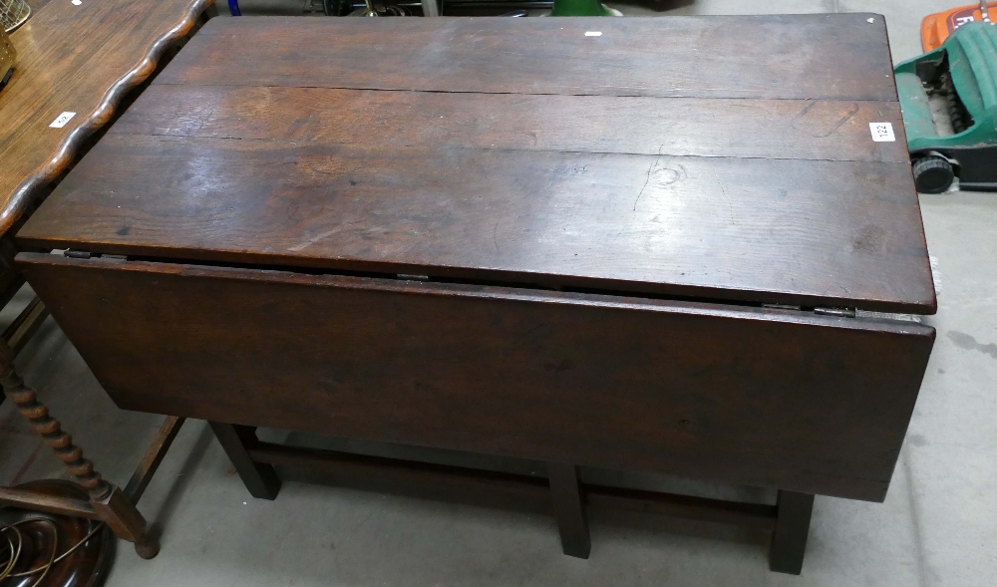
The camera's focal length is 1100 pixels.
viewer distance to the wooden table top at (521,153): 154.1 centimeters
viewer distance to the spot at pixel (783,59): 163.5 centimeters
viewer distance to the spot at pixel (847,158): 145.1 centimeters
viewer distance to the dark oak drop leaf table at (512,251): 140.1 centimeters
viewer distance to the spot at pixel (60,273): 152.4 centimeters
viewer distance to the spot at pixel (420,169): 154.5 centimeters
